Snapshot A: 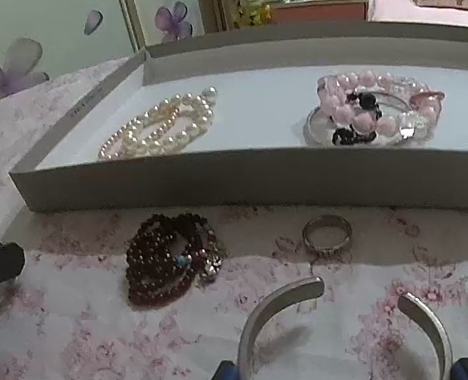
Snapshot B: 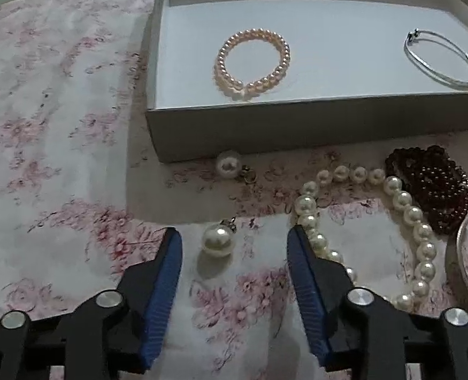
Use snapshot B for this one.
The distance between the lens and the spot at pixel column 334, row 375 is 10.6 centimeters.
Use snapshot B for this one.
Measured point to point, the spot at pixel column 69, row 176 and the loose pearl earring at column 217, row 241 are 8.7 centimeters apart.
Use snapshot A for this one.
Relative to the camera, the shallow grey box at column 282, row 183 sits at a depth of 18.7 centimeters.
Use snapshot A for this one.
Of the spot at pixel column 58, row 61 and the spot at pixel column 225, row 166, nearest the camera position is the spot at pixel column 225, row 166.
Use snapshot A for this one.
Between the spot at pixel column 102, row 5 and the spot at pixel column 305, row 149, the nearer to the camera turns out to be the spot at pixel column 305, row 149.
